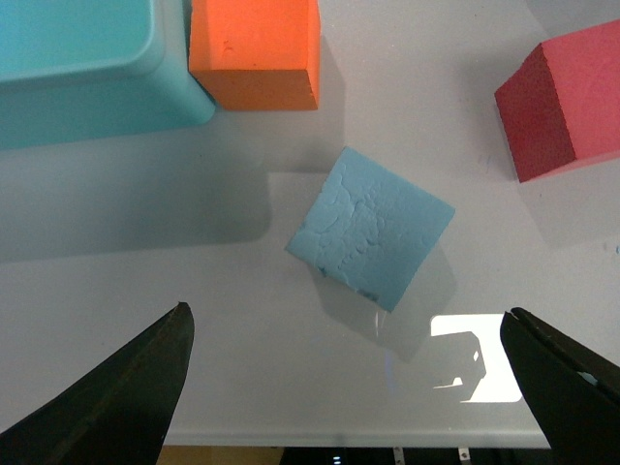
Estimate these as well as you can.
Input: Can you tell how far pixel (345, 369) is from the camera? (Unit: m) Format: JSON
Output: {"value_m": 0.245}
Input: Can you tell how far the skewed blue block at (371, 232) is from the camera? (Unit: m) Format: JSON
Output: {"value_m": 0.183}
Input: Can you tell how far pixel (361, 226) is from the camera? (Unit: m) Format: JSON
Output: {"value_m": 0.184}
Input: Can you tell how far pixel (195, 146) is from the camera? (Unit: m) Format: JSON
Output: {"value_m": 0.260}
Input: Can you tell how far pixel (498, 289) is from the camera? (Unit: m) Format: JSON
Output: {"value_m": 0.237}
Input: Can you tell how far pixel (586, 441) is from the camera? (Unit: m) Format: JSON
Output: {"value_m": 0.075}
